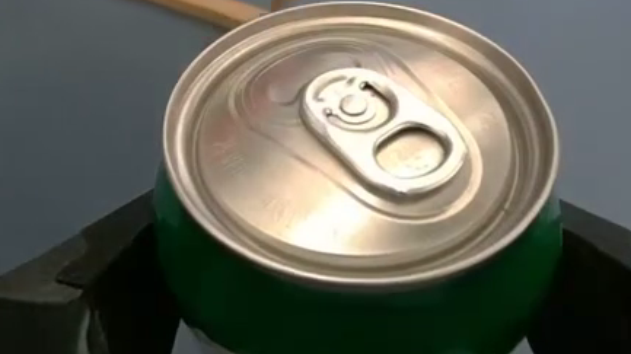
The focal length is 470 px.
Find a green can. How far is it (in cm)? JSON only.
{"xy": [357, 223], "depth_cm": 6.3}
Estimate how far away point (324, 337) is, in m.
0.061
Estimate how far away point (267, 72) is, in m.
0.080
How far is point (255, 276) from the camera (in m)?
0.062
